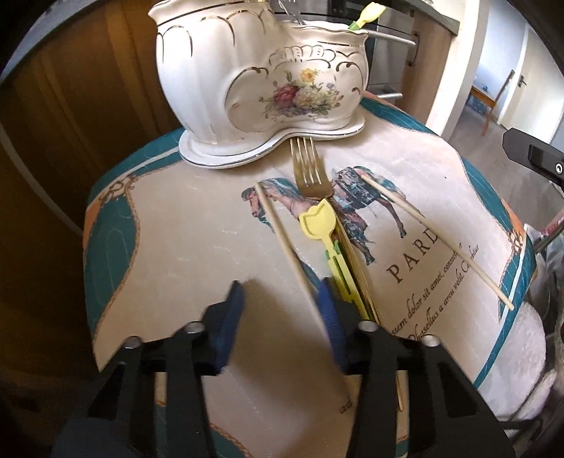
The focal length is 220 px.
Q1. Depth of pixel (x=285, y=236) from the viewer in cm? Return JSON.
A1. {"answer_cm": 14.6}

Q2. hey which is further back, pixel (x=272, y=254) or pixel (x=235, y=285)
Return JSON.
A2. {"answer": "pixel (x=272, y=254)"}

Q3. Which one's nearer, pixel (x=372, y=103) or pixel (x=314, y=281)? Return JSON.
A3. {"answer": "pixel (x=314, y=281)"}

